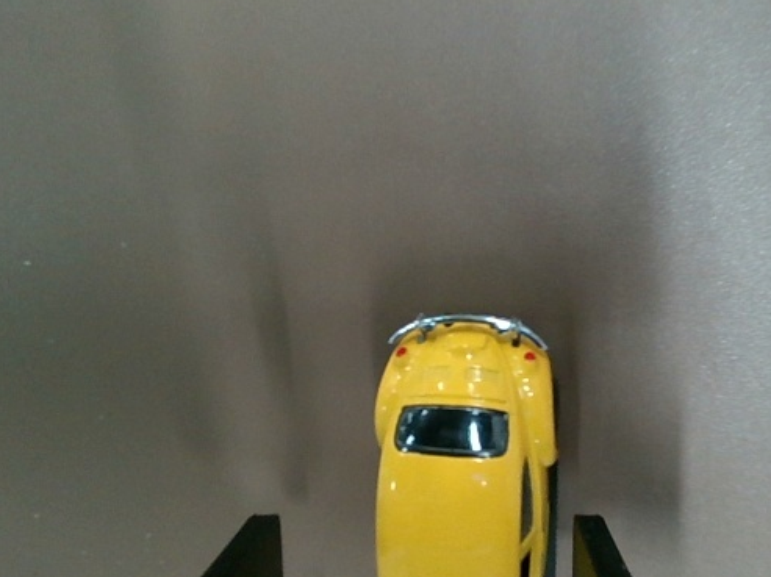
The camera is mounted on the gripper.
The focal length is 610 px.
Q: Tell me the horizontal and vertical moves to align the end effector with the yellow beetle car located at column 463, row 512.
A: It needs 1.0 centimeters right and 1.9 centimeters up.
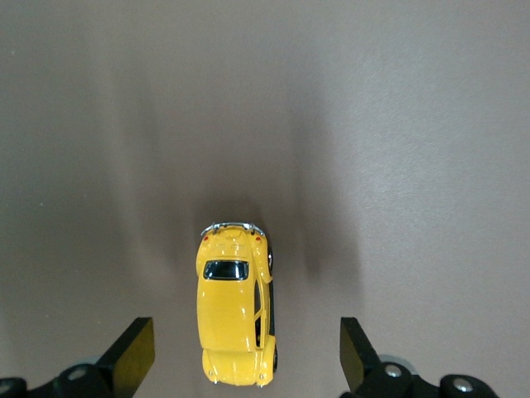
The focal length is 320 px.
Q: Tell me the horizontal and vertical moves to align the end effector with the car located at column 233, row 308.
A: It needs 0.9 centimeters left and 0.1 centimeters up.
